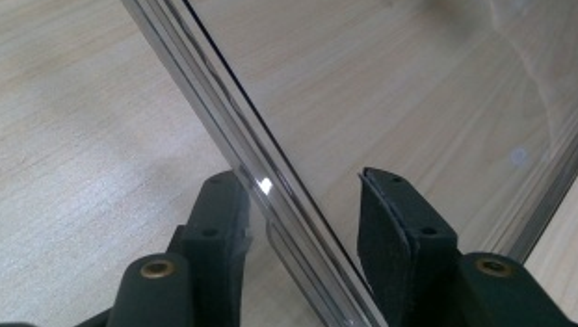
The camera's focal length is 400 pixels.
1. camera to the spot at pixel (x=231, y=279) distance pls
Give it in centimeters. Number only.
7.2
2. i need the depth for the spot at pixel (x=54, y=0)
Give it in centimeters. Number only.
12.7
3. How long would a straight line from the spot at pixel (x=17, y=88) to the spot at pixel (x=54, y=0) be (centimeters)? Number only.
3.4
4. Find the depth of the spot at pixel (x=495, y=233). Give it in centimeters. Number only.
16.1
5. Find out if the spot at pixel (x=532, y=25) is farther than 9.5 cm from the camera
Yes.
